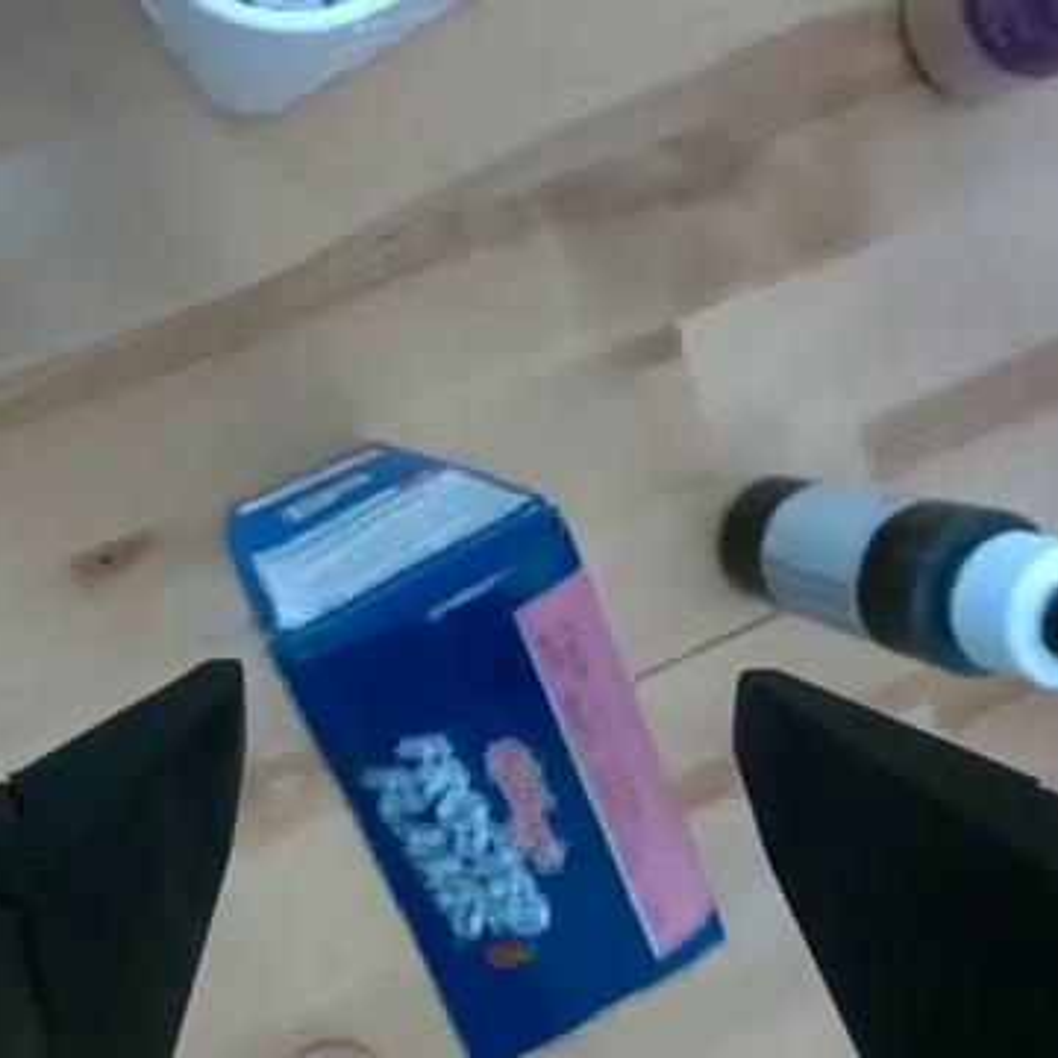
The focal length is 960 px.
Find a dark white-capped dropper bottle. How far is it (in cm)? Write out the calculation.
Location: (938, 577)
Endpoints: (960, 672), (991, 510)
Apparent size = √((991 - 960)² + (672 - 510)²) = 165 px
Real size ≈ 3.2 cm
Depth = focal length × real size / apparent size = 960 × 3.2 / 165 = 18.6 cm
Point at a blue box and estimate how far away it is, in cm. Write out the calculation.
Location: (409, 568)
Endpoints: (348, 796), (622, 661)
Apparent size = √((622 - 348)² + (796 - 661)²) = 305 px
Real size ≈ 3.8 cm
Depth = focal length × real size / apparent size = 960 × 3.8 / 305 = 12.0 cm
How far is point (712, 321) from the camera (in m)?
0.24
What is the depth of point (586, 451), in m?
0.24
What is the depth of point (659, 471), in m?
0.25
